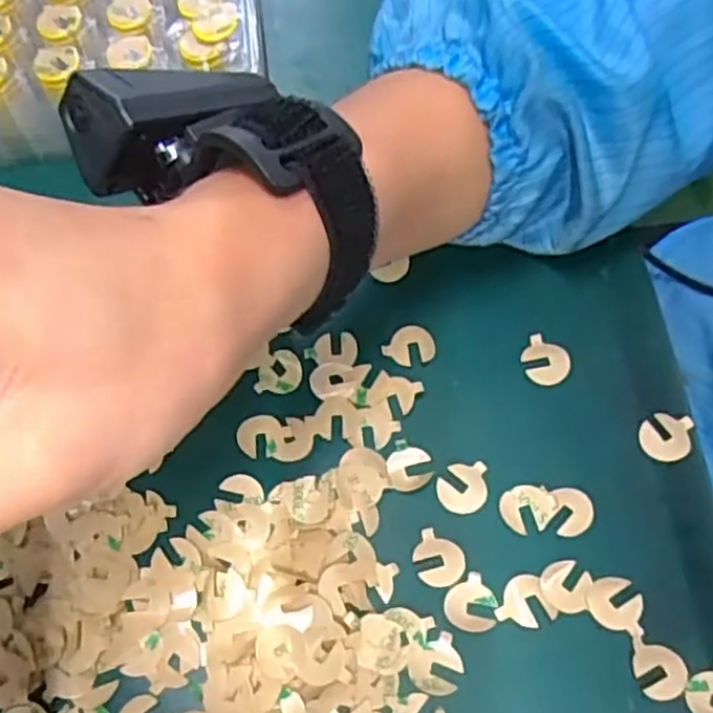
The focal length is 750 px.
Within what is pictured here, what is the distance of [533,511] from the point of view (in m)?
0.265

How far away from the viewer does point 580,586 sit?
25.3 cm

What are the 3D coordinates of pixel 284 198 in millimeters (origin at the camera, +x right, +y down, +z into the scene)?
(-20, -41, 202)

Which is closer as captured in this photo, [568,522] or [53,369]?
[53,369]

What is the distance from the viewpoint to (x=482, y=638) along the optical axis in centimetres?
24.5

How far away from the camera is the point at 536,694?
237 millimetres

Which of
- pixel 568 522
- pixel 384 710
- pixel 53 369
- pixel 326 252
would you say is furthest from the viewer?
pixel 568 522

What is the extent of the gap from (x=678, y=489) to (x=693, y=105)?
136mm

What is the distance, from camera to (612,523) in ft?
0.865

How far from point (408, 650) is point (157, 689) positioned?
0.085 metres

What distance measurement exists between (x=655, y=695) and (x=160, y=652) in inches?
6.34

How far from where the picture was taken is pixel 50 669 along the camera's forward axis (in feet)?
0.776

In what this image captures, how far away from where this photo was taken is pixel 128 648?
0.239 m

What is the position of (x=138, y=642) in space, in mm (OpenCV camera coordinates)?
(-74, 97, 240)

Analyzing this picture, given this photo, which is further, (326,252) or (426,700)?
(426,700)

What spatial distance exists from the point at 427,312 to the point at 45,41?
20.2cm

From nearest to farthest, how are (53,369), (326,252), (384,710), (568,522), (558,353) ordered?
(53,369) < (326,252) < (384,710) < (568,522) < (558,353)

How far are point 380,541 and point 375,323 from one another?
86mm

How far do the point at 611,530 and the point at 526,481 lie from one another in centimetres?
3.2

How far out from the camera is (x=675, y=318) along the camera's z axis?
1.666 ft

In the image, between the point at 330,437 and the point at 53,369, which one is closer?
the point at 53,369

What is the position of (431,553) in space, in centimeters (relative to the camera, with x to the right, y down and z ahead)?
(2.6, 6.9, 25.8)

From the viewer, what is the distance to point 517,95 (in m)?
0.244
